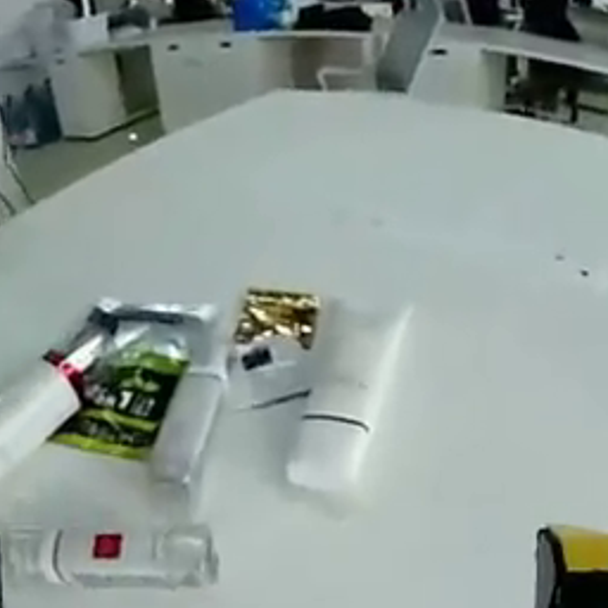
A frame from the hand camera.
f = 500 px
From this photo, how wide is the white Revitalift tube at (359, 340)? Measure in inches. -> ~1.7 in
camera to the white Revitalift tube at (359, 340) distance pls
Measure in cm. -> ~36.0 cm
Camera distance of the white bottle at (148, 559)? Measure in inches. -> ~8.8 in
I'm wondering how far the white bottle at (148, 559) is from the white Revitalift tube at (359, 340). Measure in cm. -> ~21.2 cm
